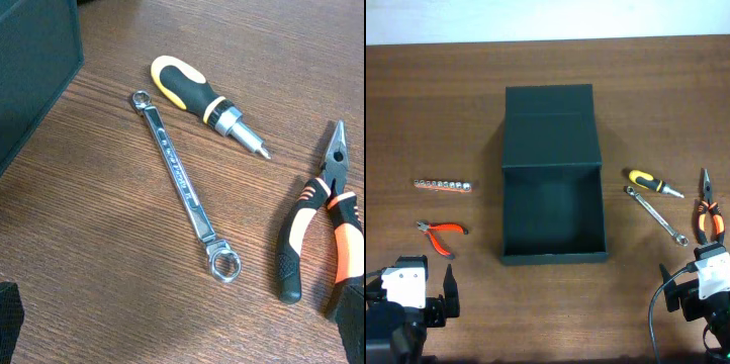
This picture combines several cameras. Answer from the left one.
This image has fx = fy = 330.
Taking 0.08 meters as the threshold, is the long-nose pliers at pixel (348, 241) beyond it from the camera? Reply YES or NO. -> YES
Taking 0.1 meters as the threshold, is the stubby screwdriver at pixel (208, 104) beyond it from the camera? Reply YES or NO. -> YES
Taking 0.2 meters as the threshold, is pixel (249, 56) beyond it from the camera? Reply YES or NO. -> YES
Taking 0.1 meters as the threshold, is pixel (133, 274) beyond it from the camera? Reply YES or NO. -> YES
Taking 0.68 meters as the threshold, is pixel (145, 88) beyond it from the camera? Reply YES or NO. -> NO
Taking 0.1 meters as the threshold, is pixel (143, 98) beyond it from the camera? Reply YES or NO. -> YES
